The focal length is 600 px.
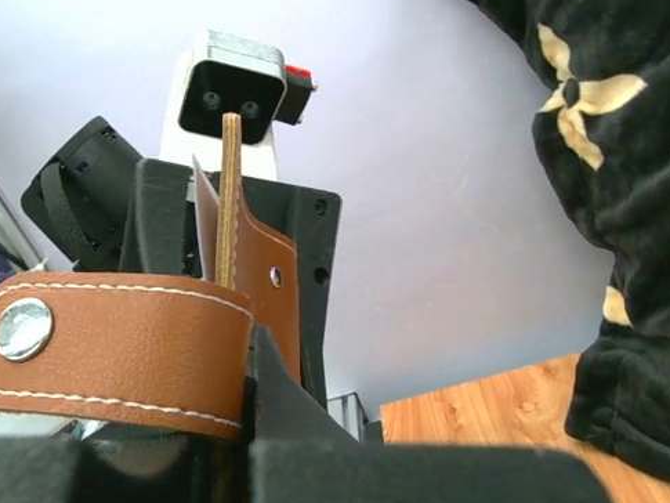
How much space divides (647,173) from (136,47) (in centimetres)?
48.6

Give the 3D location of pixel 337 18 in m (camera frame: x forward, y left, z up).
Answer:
(0.597, -0.001, 0.231)

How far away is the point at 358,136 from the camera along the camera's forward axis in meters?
0.650

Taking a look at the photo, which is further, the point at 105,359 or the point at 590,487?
the point at 105,359

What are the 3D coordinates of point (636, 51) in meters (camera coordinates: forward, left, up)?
(0.473, -0.222, 0.149)

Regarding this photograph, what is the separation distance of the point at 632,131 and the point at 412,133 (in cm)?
21.8

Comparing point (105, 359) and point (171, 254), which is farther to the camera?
point (171, 254)

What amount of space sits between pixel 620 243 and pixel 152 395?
0.555m

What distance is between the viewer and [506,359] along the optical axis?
2.558 feet

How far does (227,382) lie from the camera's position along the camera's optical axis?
8.4 cm

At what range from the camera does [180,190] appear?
0.239m

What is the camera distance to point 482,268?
0.724m

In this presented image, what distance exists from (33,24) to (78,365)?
627 millimetres

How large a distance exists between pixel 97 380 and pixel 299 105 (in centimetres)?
21.6

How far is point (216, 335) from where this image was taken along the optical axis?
84 mm

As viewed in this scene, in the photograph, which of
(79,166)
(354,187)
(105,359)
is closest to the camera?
(105,359)

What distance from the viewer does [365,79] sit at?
0.624 m

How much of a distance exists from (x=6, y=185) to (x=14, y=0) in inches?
8.15

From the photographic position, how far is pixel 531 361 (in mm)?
779

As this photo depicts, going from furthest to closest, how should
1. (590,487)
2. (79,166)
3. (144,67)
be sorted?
(144,67), (79,166), (590,487)

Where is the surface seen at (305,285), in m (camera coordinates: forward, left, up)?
(0.247, 0.013, -0.014)

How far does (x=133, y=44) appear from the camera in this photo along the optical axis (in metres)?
0.596
